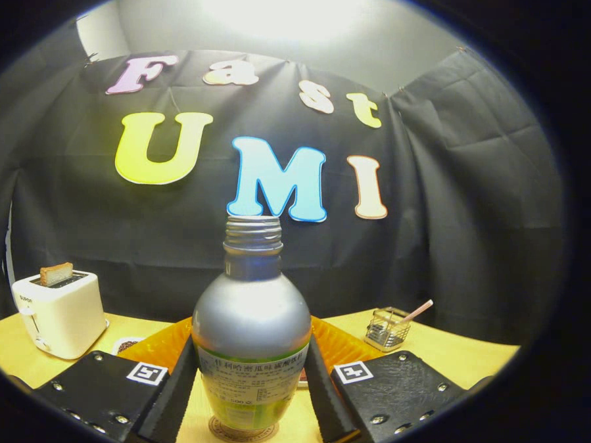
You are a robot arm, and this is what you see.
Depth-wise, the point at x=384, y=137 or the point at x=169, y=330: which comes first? the point at x=169, y=330
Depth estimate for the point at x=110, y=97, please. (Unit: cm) approximately 44.0 cm
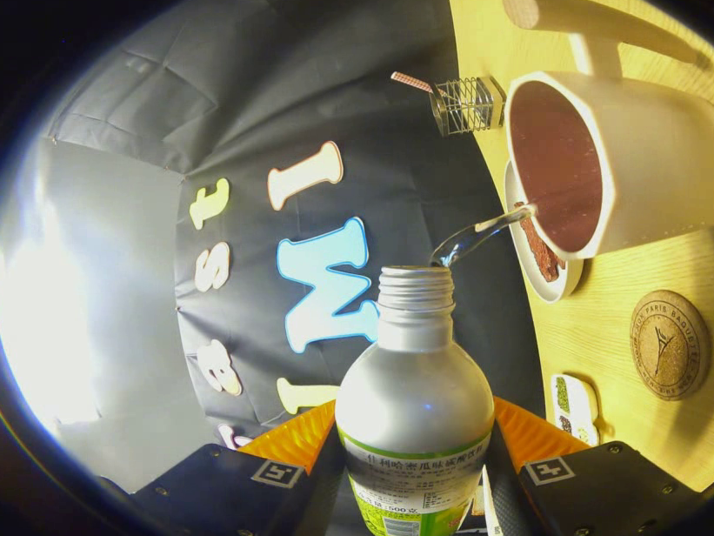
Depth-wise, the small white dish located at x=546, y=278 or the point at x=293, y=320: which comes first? the small white dish located at x=546, y=278
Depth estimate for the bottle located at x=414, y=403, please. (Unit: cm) approximately 8.3 cm
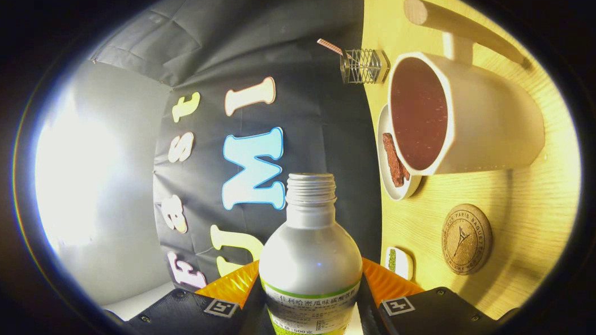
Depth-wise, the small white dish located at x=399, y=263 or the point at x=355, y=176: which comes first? the small white dish located at x=399, y=263
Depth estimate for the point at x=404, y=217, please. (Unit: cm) approximately 26.5 cm
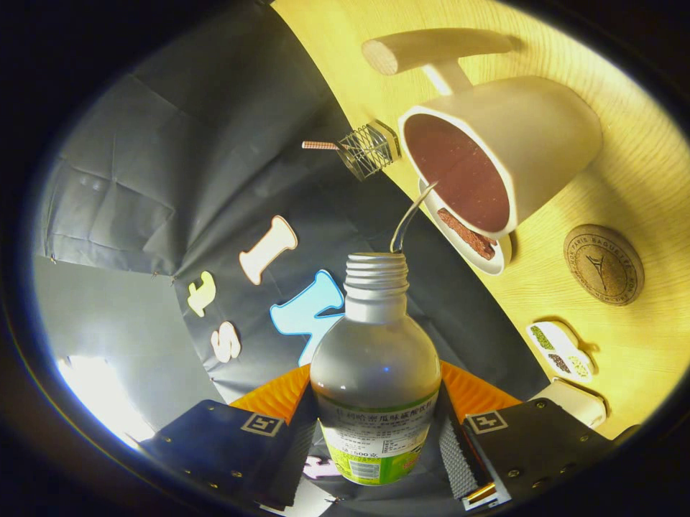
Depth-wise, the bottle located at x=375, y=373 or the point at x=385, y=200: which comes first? the bottle located at x=375, y=373
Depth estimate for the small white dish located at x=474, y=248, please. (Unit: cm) approximately 29.6 cm
